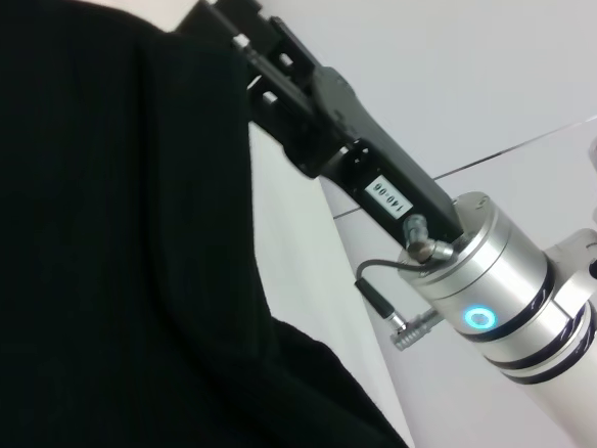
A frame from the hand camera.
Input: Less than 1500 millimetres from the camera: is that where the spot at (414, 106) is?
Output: yes
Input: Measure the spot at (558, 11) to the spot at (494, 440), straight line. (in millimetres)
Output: 464 millimetres
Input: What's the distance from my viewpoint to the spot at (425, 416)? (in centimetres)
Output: 71.0 centimetres
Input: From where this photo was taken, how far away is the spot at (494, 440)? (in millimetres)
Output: 693 millimetres
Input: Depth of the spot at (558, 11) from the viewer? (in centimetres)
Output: 66.3 centimetres
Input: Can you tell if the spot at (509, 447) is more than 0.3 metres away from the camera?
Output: yes
